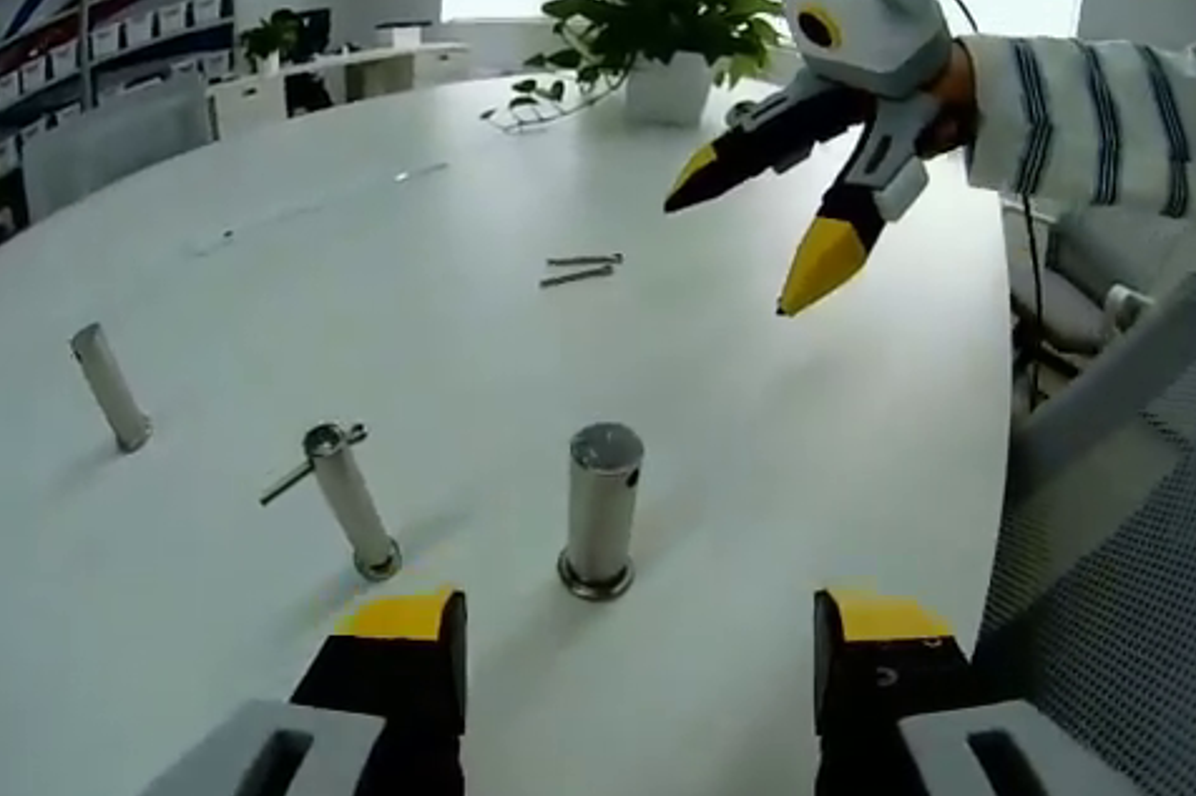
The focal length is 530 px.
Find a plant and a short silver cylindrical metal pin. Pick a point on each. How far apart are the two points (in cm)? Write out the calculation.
Plant: pixel (275, 33), depth ≈ 206.1 cm
Short silver cylindrical metal pin: pixel (604, 468), depth ≈ 13.3 cm
Gap in the image plane ≈ 276.9 cm
Depth gap = 206.1 − 13.3 = 192.8 cm
Straight-line distance = √(gap in the image plane² + depth gap²) = √(276.9² + 192.8²) = 337.4 cm
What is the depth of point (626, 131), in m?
0.721
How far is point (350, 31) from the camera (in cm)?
385.1
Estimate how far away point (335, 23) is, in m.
3.664
